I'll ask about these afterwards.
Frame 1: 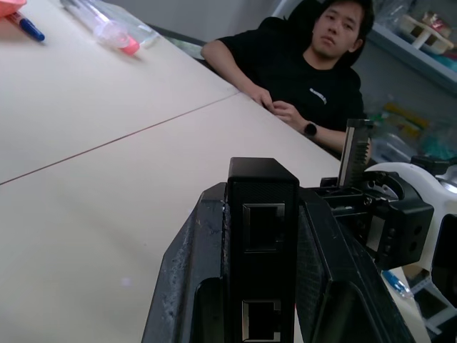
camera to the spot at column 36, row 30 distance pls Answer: 12.6 inches from the camera.
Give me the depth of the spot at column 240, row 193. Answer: 3.2 inches from the camera.
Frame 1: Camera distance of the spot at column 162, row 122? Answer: 13.4 inches from the camera.
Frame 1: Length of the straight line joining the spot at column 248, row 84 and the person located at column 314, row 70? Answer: Approximately 11.8 inches.
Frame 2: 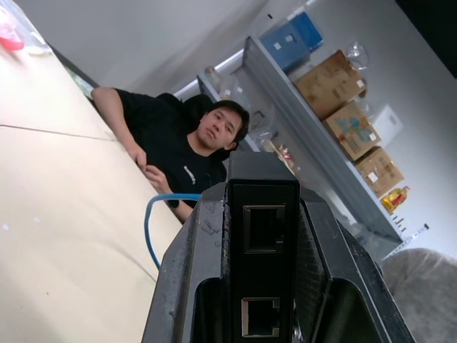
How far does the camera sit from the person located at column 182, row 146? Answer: I'd estimate 44.8 inches.
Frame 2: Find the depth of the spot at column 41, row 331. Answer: About 6.0 inches.
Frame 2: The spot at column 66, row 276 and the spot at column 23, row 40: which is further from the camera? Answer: I'd go with the spot at column 23, row 40.
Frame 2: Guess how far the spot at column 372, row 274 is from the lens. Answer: I'd say 2.4 inches.
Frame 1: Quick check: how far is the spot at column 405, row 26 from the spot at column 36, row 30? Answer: That's roughly 58.2 inches.
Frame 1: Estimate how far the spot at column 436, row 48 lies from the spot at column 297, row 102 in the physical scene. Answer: 31.4 inches or so.
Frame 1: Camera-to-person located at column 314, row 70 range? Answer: Looks like 40.1 inches.
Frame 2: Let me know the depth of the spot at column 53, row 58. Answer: Estimated at 22.4 inches.
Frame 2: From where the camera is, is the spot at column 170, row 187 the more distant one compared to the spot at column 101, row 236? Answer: yes
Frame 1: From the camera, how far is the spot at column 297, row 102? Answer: Looks like 38.6 inches.
